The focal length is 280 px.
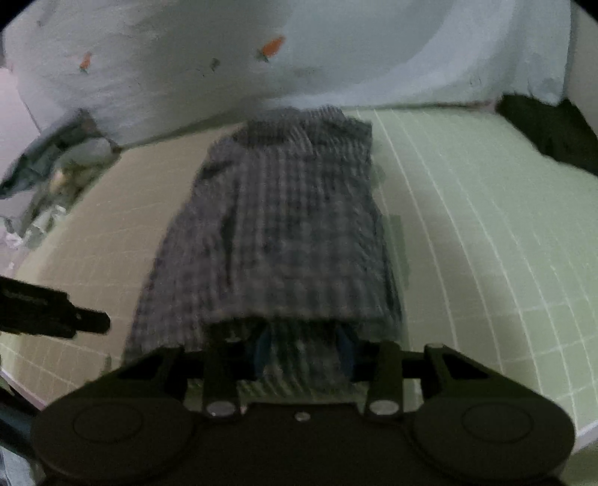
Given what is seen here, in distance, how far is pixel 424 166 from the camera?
344 mm

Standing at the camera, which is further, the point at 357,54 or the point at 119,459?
the point at 357,54

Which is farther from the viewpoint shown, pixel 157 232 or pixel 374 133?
pixel 374 133

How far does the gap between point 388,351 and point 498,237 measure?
247 millimetres

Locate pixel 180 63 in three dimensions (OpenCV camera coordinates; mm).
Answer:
(-245, -391, 415)

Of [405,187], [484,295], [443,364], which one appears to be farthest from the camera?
[405,187]

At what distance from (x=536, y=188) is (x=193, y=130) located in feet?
2.285

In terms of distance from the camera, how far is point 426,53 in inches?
15.20

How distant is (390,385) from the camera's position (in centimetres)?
6.4

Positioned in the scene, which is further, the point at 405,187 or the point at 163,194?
the point at 163,194

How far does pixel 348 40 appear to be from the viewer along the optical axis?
38.5 centimetres

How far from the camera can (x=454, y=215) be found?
274 millimetres

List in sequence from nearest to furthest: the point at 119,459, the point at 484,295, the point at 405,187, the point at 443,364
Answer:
the point at 119,459 < the point at 443,364 < the point at 484,295 < the point at 405,187

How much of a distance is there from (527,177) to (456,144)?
132mm

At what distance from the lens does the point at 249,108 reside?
0.523 metres

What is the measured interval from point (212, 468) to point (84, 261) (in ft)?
1.440

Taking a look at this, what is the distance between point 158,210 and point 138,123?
368 mm

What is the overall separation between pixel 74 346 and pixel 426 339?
1.211 feet

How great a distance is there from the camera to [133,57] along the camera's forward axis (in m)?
0.381

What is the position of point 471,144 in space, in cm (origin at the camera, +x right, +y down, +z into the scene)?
(28.4, -19.4, 37.9)

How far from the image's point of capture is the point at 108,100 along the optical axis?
0.468 meters

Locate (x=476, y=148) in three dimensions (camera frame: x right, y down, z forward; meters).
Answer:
(0.287, -0.182, 0.369)

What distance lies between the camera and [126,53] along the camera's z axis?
1.211 ft
